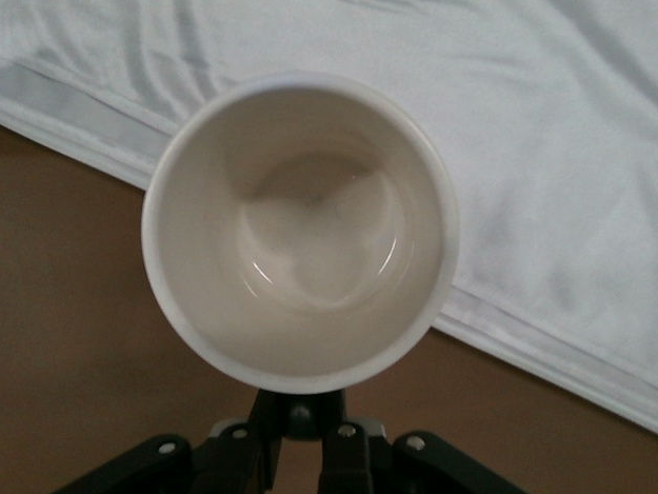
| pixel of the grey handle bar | Can't see any grey handle bar. |
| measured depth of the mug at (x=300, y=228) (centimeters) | 18.6 |
